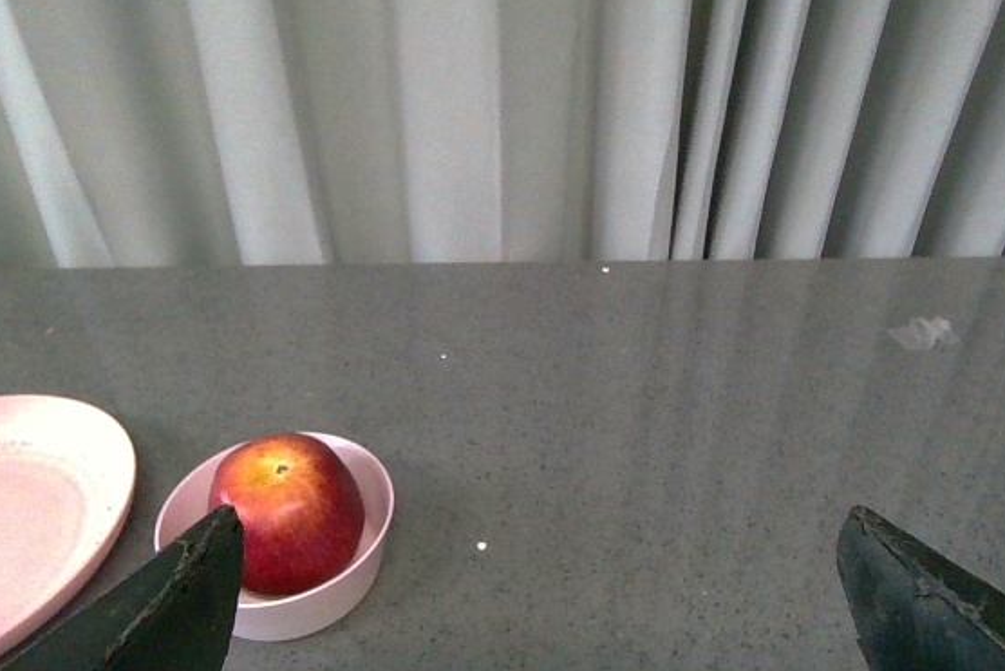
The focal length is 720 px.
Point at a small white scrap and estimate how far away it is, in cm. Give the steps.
Position in the image: (924, 331)
Opposite edges: (888, 333), (955, 333)
Apparent size = 955 - 888 = 67 px
True size ≈ 5.7 cm
Depth = focal length × true size / apparent size = 720 × 5.7 / 67 = 61.3 cm
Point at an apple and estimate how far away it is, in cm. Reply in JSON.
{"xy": [286, 509], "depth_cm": 34.2}
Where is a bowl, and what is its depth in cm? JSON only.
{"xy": [346, 590], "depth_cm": 35.6}
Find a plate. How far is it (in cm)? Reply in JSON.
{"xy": [2, 521], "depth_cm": 42.1}
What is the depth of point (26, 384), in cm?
55.4
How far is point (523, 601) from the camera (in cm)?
37.2
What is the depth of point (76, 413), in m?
0.488
